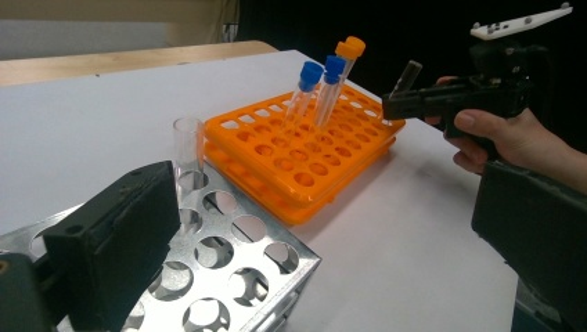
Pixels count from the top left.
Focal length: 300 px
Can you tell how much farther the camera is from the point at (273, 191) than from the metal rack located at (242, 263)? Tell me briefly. Around 10.2 centimeters deeper.
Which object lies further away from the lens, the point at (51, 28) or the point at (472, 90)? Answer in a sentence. The point at (51, 28) is the more distant one.
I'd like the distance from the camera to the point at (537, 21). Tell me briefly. 27.1 centimeters, roughly.
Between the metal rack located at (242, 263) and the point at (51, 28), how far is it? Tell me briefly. Approximately 210.2 centimeters.
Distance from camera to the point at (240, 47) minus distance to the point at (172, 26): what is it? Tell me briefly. Roughly -137.3 centimeters.
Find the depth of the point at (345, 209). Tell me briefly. Approximately 30.5 centimeters.
